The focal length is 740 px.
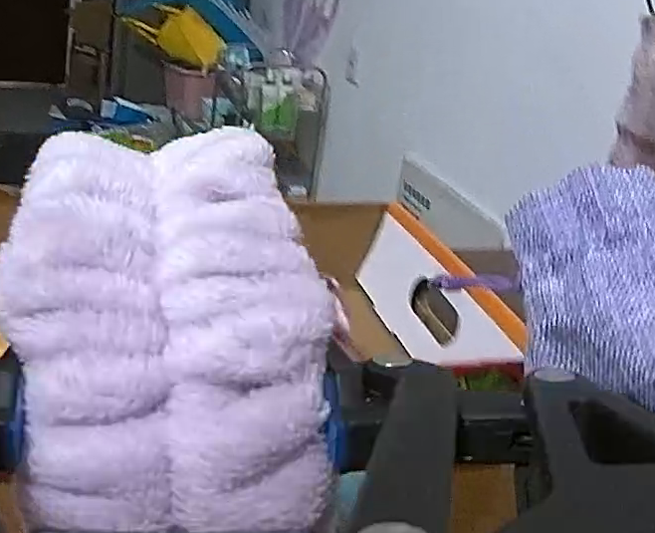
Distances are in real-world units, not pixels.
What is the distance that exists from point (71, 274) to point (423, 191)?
144.3 centimetres

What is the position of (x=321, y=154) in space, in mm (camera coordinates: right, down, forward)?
(-17, -319, 2135)

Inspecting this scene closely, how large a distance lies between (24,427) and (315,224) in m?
0.451

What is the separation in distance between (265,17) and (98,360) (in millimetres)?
2768

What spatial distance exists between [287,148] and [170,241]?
6.848 feet

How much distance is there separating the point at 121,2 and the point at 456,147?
6.274 ft

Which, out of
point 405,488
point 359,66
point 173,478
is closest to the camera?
point 405,488

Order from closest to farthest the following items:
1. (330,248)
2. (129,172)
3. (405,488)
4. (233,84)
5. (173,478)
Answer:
1. (405,488)
2. (173,478)
3. (129,172)
4. (330,248)
5. (233,84)

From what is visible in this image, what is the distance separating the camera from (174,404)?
111 millimetres

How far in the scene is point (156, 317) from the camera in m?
0.116

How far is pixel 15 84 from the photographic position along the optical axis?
173.27 inches

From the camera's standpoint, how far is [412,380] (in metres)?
0.110

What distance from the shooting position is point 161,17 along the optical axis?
104.28 inches

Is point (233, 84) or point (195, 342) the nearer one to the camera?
point (195, 342)

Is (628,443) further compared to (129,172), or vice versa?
(129,172)

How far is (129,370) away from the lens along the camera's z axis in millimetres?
109

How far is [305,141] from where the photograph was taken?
2.172 metres

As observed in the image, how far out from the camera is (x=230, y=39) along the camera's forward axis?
96.46 inches

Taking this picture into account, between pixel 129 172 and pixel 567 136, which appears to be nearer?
pixel 129 172

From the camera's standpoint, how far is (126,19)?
262.7 centimetres

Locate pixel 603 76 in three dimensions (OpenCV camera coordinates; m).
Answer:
(0.413, -0.258, 1.013)

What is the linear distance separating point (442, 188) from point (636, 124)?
2.839ft

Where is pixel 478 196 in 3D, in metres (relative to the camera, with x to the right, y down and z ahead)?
(0.280, -0.121, 1.357)
